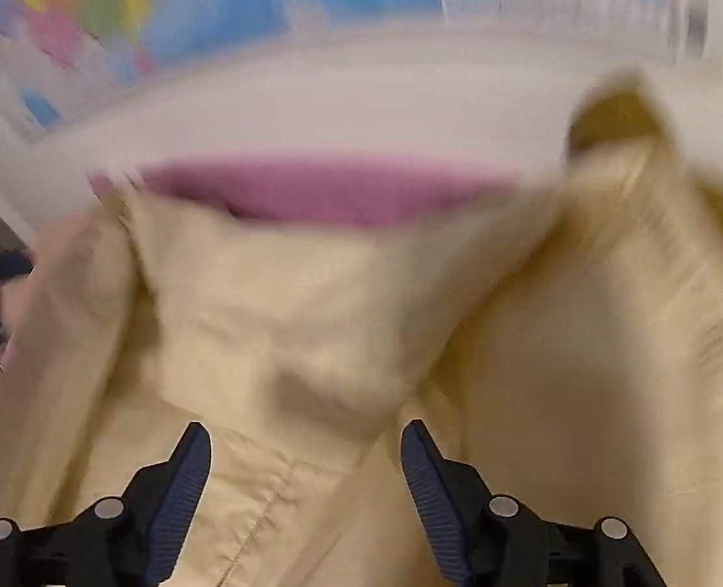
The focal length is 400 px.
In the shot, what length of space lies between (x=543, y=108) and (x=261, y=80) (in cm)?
19.9

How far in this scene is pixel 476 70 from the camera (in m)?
0.20

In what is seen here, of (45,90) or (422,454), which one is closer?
(422,454)

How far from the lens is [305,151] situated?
0.963 ft

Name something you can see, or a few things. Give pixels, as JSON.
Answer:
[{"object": "beige garment", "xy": [302, 314]}]

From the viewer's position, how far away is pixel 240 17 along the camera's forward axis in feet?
0.78

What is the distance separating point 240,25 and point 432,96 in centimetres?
15.4

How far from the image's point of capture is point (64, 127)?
447mm

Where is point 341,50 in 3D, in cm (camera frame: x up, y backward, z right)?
(15.9, -22.8, -0.7)

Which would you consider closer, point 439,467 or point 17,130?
point 439,467

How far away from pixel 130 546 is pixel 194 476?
1.24 inches

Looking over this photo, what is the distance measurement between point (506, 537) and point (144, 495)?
0.251 ft

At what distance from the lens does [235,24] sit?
243 millimetres

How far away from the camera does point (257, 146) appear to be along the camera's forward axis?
31.1cm

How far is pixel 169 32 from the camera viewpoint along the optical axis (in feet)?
0.88

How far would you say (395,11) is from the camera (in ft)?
0.64

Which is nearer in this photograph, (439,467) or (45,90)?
(439,467)

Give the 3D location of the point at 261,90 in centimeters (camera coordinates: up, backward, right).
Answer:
(15.9, -27.6, -7.0)
